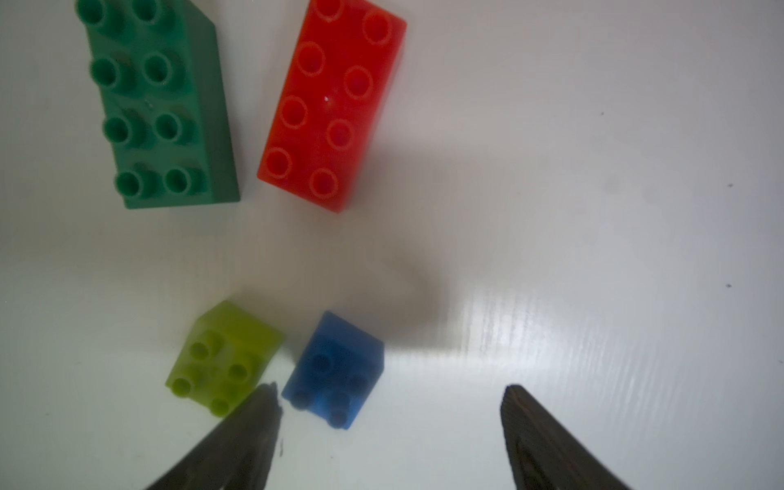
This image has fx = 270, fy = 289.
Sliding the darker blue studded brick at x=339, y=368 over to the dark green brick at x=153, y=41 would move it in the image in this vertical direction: up.
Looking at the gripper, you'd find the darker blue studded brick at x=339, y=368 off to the left in this shot.
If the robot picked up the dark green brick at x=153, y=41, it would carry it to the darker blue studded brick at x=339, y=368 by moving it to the right in the frame.
